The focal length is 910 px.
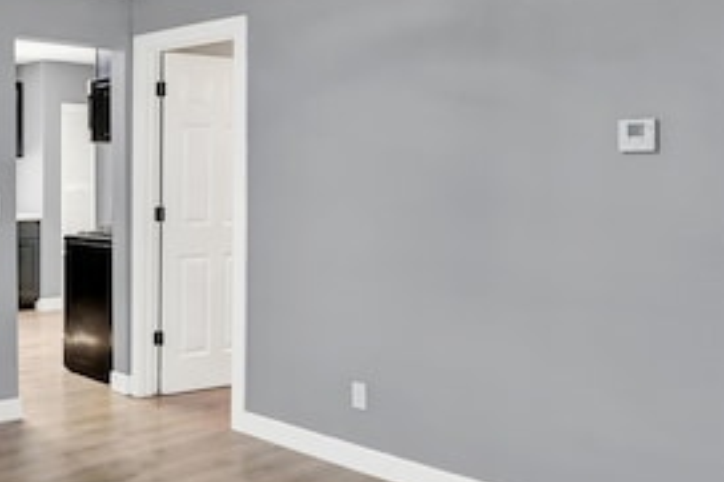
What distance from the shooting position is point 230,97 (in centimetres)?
578

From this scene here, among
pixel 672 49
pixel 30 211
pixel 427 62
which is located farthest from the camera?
pixel 30 211

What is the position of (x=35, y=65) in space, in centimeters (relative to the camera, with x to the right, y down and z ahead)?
(-313, -170, 826)

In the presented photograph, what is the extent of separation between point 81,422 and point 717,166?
3.33 meters

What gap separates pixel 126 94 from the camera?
535 centimetres

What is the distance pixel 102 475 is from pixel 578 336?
211 centimetres

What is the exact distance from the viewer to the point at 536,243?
149 inches

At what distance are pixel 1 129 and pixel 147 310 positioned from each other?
4.74 ft

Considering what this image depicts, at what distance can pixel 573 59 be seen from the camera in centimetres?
364

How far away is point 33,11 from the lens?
476cm

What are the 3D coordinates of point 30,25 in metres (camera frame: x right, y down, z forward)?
(-1.84, -1.21, 4.76)

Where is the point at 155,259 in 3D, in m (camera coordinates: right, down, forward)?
(-1.26, 0.12, 5.40)

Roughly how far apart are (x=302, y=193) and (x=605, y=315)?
1.58 metres

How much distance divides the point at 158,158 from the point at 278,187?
1087 millimetres

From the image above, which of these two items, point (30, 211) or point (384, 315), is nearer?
point (384, 315)

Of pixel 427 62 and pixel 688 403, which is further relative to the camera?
pixel 427 62

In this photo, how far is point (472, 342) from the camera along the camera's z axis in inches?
157

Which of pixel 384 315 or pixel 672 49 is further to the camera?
pixel 384 315

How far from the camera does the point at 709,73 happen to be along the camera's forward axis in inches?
131

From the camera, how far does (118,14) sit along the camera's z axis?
207 inches

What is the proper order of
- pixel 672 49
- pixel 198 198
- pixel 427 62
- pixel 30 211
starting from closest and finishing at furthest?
1. pixel 672 49
2. pixel 427 62
3. pixel 198 198
4. pixel 30 211

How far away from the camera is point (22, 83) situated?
27.6 feet

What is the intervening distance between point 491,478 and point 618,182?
131 centimetres
